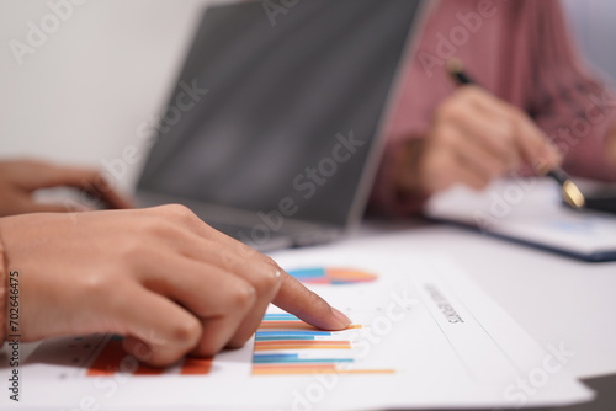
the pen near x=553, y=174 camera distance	47.3 centimetres
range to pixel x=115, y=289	24.2 centimetres
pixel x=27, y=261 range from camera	25.2 centimetres
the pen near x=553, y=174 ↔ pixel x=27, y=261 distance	34.8 centimetres
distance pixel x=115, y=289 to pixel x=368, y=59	28.8 centimetres
